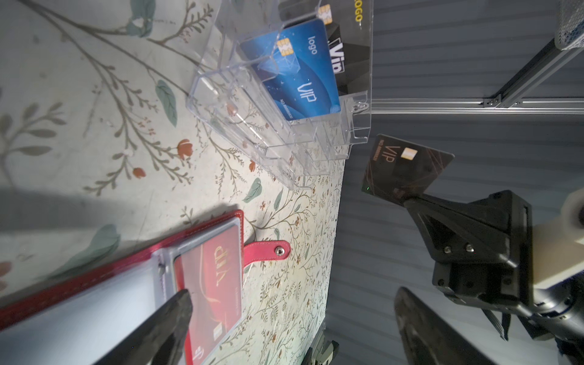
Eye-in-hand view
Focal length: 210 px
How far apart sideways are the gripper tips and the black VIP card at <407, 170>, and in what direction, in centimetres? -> right: 10.0cm
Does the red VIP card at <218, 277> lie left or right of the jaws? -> left
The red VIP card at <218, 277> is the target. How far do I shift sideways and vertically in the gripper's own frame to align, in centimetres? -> left: 5.5cm; down: 3.9cm
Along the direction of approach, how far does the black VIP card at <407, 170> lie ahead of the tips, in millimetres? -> 100mm
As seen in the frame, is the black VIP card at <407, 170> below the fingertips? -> no
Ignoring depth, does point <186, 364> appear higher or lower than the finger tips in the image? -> lower
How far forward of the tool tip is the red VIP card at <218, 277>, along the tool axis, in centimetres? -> 4.3cm
